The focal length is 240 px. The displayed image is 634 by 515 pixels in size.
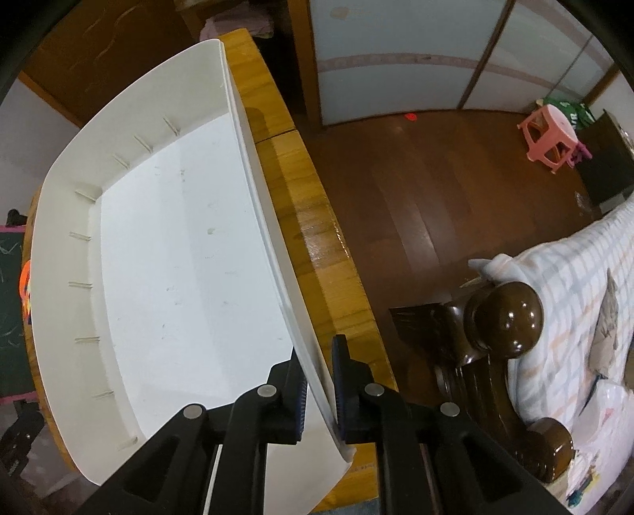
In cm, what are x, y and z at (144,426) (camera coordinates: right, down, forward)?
(-17.0, 14.1, 15.8)

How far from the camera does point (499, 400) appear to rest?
1.062ft

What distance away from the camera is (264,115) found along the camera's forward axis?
0.185 m

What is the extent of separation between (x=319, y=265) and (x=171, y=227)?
133mm

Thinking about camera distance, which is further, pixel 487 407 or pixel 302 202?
pixel 487 407

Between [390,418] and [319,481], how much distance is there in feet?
0.448

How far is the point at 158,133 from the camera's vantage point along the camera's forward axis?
0.568ft

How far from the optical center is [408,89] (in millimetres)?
739

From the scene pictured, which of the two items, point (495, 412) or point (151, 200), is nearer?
point (151, 200)

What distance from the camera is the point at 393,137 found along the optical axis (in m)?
0.883

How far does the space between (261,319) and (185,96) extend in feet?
0.689

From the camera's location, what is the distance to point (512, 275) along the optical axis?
0.294m

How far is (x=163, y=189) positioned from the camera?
18.4 centimetres

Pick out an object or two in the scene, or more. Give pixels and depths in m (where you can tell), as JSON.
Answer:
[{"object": "dark bedpost", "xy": [503, 317], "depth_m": 0.254}, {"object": "checked blanket", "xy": [587, 277]}, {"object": "empty white bin", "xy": [178, 258], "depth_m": 0.175}, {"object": "pink stool", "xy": [551, 139]}]

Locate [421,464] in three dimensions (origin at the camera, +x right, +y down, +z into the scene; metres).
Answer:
(0.026, 0.047, 0.046)

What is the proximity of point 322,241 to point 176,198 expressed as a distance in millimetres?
138

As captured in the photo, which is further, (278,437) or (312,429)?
(312,429)

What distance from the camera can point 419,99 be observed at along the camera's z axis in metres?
0.802
